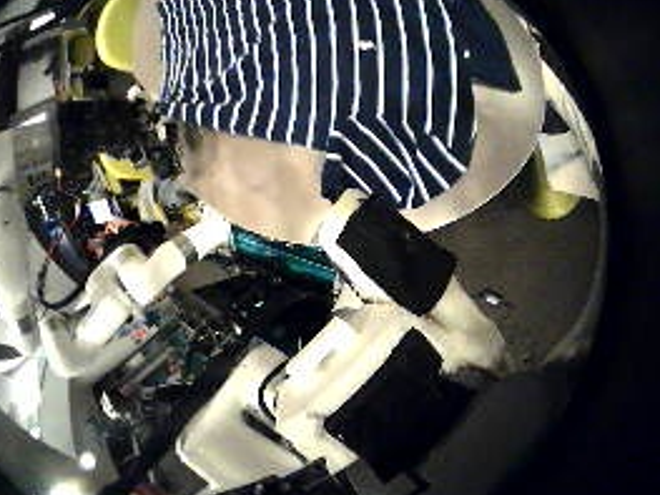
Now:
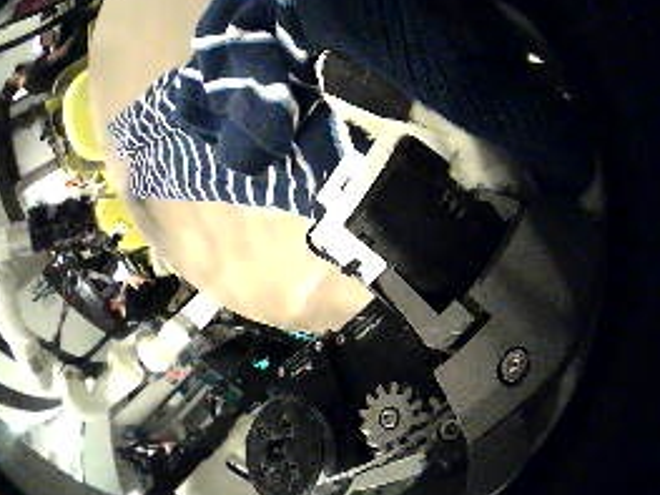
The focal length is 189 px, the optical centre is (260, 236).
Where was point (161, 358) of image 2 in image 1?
[150, 282]
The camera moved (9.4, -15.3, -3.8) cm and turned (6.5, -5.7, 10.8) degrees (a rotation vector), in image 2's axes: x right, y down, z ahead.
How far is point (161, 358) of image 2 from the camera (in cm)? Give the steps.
Same point in image 1: (150, 282)
Lens distortion: too large to triangulate
Estimated depth ≈ 45.6 cm
